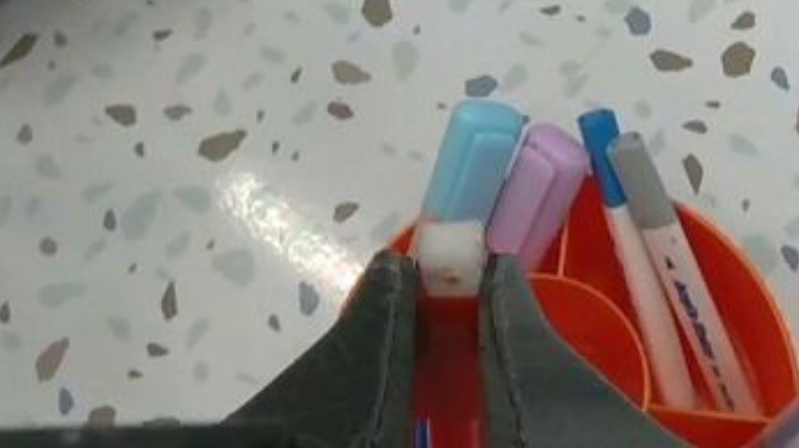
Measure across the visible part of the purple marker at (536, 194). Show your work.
True span: about 2.2 cm
Endpoints: (506, 181), (569, 209)
Apparent span = sqrt((569 - 506)^2 + (209 - 181)^2) = 69 px
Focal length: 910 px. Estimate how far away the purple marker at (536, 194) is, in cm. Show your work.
Depth = focal length * true span / apparent span = 910 * 2.2 / 69 = 29.0 cm
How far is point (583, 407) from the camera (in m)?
0.084
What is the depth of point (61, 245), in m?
0.430
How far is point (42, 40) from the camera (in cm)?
48.3
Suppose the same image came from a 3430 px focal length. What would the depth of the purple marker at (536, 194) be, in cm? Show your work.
Depth = focal length * true span / apparent span = 3430 * 2.2 / 69 = 109.4 cm
